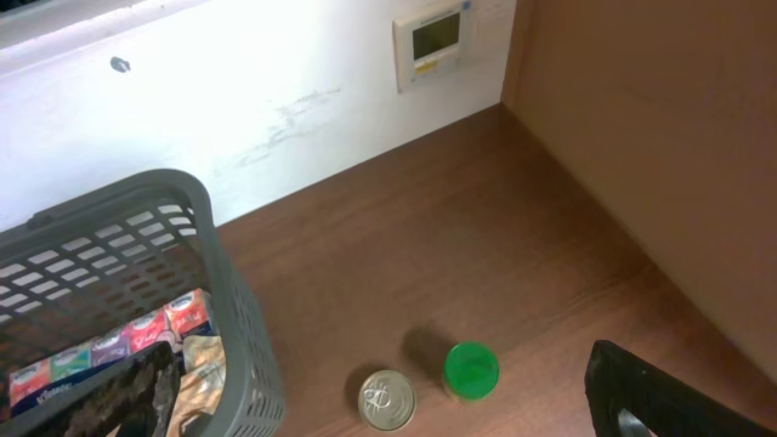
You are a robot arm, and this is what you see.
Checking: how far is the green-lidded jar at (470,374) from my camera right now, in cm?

47.5

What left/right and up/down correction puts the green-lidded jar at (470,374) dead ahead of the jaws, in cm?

10.1 right and 29.9 down

